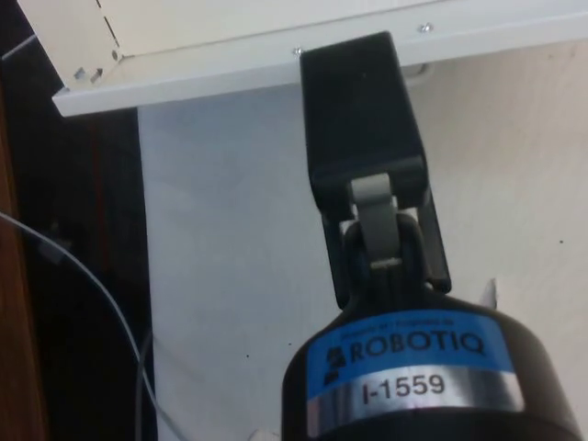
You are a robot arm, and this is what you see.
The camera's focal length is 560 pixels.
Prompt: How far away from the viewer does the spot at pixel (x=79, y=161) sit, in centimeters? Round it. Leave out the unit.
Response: 157

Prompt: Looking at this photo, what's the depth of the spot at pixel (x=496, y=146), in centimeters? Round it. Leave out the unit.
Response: 50

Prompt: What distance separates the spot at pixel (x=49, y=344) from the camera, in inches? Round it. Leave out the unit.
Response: 71

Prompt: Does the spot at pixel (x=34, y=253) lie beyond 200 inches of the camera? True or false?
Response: false

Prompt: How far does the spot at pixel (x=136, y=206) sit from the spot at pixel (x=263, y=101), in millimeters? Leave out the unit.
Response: 1112

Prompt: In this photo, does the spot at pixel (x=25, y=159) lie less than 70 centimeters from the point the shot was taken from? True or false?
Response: false

